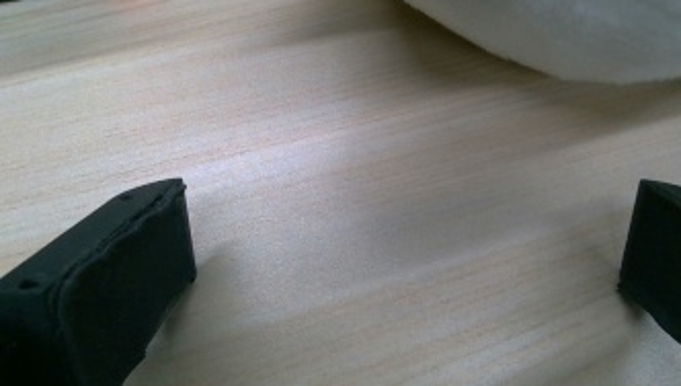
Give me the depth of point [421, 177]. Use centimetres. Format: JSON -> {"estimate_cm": 10.7}
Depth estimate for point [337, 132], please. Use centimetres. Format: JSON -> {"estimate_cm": 11.3}
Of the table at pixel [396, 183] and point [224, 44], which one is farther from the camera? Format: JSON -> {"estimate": "point [224, 44]"}
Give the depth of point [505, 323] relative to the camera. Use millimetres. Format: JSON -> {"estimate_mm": 92}
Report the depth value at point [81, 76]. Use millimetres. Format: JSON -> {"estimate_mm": 125}
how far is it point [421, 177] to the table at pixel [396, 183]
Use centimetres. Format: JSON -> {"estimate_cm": 0.6}
